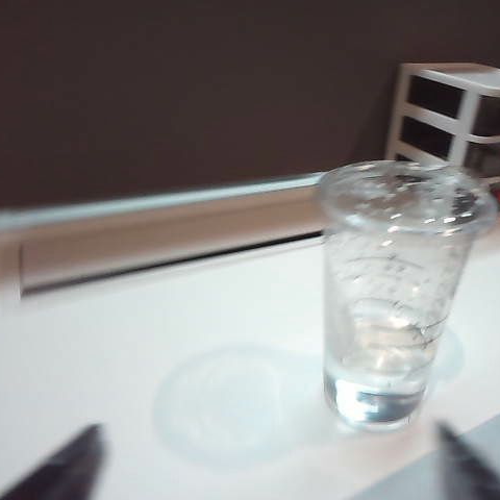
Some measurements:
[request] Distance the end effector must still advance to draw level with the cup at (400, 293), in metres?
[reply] 0.132
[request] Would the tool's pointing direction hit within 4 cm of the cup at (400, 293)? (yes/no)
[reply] no
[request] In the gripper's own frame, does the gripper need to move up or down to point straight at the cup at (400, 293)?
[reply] down
